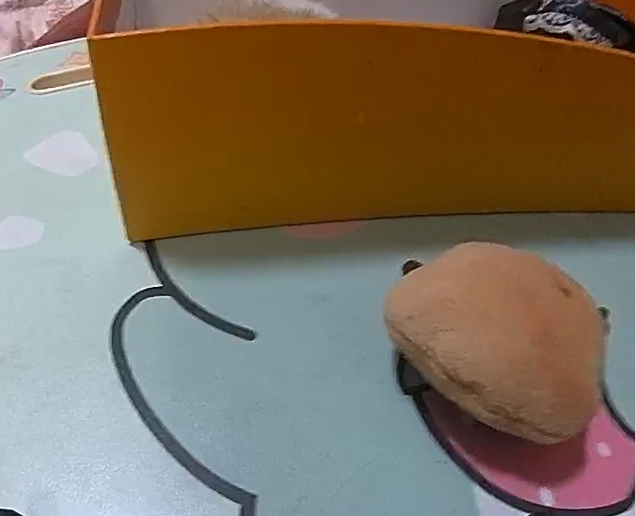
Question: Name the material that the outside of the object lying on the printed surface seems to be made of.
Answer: Soft, short-pile plush fabric.

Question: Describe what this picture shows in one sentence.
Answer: A rounded tan plush object sits on a pale blue-green surface with cartoon-style printing, in front of an orange box holding a few items.

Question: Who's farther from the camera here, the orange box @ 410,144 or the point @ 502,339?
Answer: The orange box.

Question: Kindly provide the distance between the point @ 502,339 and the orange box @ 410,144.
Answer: About 2.7 in.

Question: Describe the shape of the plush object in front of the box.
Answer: It is a rounded, slightly lopsided lump, a bit like a potato.

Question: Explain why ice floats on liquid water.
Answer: Ice floats because water expands as it freezes, making ice less dense than liquid water.

